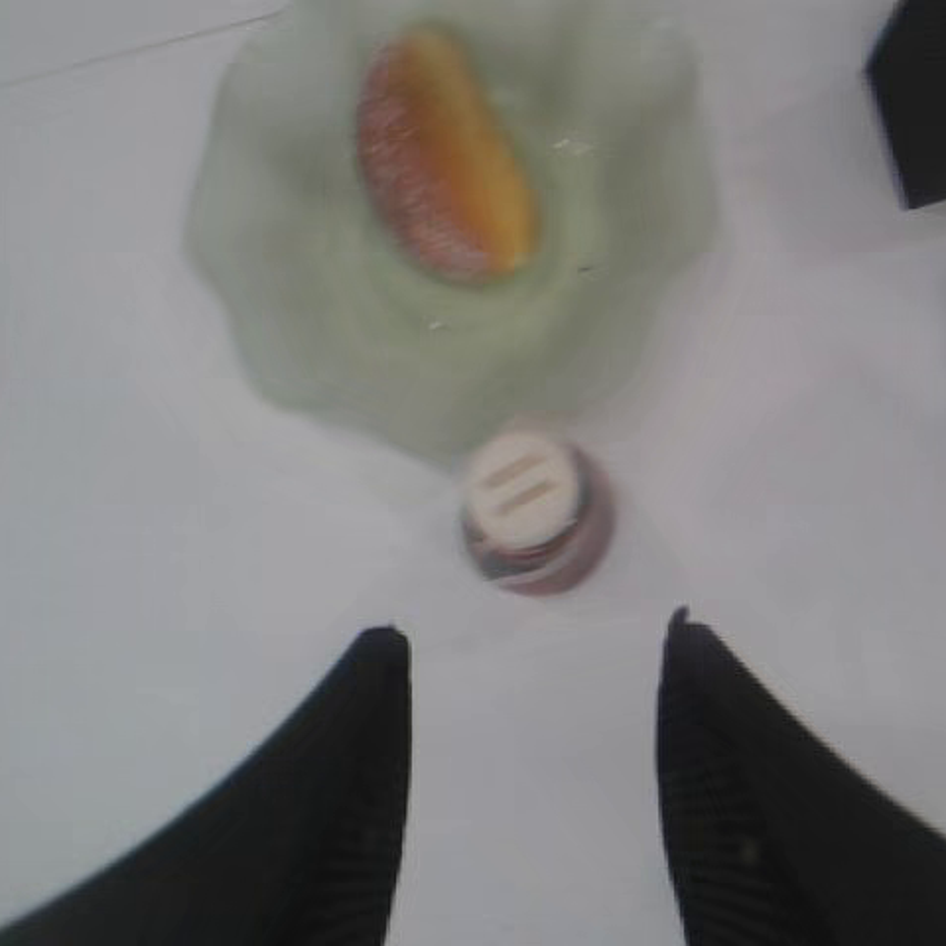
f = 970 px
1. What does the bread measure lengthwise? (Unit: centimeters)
10.8
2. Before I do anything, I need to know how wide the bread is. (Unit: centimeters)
6.3
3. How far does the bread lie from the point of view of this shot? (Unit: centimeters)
39.2
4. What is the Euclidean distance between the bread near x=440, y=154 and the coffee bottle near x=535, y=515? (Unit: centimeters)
19.0
